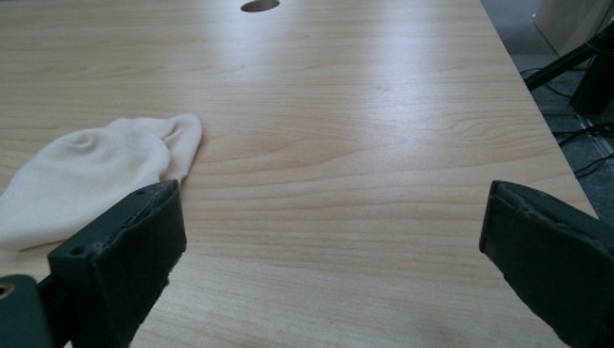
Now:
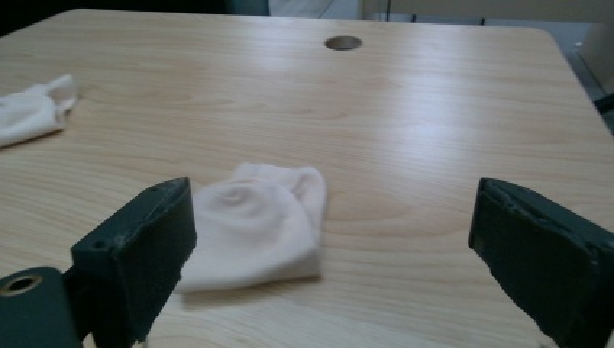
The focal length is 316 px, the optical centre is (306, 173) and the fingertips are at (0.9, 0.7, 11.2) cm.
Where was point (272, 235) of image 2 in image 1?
[123, 179]
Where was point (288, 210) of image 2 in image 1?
[149, 154]
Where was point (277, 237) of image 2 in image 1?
[129, 180]
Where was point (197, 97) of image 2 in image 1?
[95, 67]
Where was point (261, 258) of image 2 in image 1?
[105, 202]
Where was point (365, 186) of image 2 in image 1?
[247, 127]
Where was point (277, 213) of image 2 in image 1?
[132, 157]
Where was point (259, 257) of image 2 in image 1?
[104, 201]
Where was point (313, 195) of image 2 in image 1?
[186, 140]
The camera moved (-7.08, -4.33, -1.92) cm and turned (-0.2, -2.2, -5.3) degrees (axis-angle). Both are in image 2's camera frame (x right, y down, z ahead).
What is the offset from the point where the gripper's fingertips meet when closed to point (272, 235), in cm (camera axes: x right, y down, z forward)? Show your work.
Match in image 1: (123, 179)
Lens distortion: small
Corrected for the turn = (123, 179) rotated by (0.2, 2.2, 5.3) degrees = (139, 162)
Parallax in x = 139 − 272 = -133 px
Pixels from centre = 139 − 306 = -167 px
Depth = (focal length × move right − pixels from centre × move ahead) ÷ parallax = (316 × (-7.08) − (-167) × (-1.92)) ÷ (-133) = (-2237.28 − 320.64) ÷ (-133) = -2557.92 ÷ (-133) = 19.2 cm
Right of the camera = (x − centre x) × depth ÷ focal length = (272 − 306) × 19.2 ÷ 316 = -2.1 cm
Down from the camera = (y − centre y) × depth ÷ focal length = (235 − 173) × 19.2 ÷ 316 = 3.8 cm
From the fingertips = (right, down, depth) − fingertips = (-2.1, 3.8, 19.2) − (0.9, 0.7, 11.2) = (-3.0, 3.1, 8.0) cm
Is that point where the fingertips would close? no
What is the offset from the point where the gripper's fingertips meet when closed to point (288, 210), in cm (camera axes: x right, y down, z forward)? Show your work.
Match in image 1: (149, 154)
Lens distortion: small
Corrected for the turn = (149, 154) rotated by (0.2, 2.2, 5.3) degrees = (166, 140)
Parallax in x = 166 − 288 = -122 px
Pixels from centre = 166 − 306 = -140 px
Depth = (focal length × move right − pixels from centre × move ahead) ÷ parallax = (316 × (-7.08) − (-140) × (-1.92)) ÷ (-122) = (-2237.28 − 268.8) ÷ (-122) = -2506.08 ÷ (-122) = 20.5 cm
Right of the camera = (x − centre x) × depth ÷ focal length = (288 − 306) × 20.5 ÷ 316 = -1.2 cm
Down from the camera = (y − centre y) × depth ÷ focal length = (210 − 173) × 20.5 ÷ 316 = 2.4 cm
From the fingertips = (right, down, depth) − fingertips = (-1.2, 2.4, 20.5) − (0.9, 0.7, 11.2) = (-2.1, 1.7, 9.3) cm
Is that point where the fingertips would close? no
